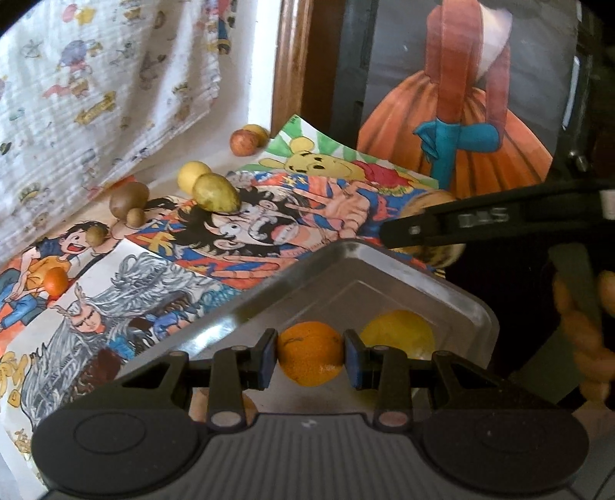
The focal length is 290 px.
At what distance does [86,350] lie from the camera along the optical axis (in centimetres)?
17.8

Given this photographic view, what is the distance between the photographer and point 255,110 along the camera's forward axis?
62.9 cm

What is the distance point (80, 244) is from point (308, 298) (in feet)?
1.028

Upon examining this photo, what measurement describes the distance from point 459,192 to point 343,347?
31.54 inches

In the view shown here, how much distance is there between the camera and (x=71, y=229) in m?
0.305

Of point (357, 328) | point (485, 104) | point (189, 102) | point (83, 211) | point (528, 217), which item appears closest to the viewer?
point (528, 217)

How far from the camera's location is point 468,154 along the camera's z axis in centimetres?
67.9

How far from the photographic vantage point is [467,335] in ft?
0.777

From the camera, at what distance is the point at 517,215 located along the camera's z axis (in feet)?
0.290

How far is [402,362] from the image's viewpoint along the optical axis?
8.9 centimetres

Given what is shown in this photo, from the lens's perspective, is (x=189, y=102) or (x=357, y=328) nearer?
(x=357, y=328)

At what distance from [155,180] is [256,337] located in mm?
392

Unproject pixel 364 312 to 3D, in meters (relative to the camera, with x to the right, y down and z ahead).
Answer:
(0.051, 0.042, 0.258)

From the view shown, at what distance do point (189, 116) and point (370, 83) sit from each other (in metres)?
0.519

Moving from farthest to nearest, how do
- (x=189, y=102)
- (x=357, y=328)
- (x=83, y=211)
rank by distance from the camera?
(x=189, y=102) > (x=83, y=211) > (x=357, y=328)

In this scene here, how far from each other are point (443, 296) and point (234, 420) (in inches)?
10.42

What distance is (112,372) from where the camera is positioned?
170 millimetres

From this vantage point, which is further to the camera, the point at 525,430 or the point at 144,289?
the point at 144,289

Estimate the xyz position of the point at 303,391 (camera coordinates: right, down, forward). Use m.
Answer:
(-0.004, 0.090, 0.193)

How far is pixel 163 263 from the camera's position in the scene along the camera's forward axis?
279mm

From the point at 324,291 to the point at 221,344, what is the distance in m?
0.111

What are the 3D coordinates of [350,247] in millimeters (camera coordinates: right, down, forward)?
(46, -23, 322)

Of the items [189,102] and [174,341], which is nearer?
[174,341]
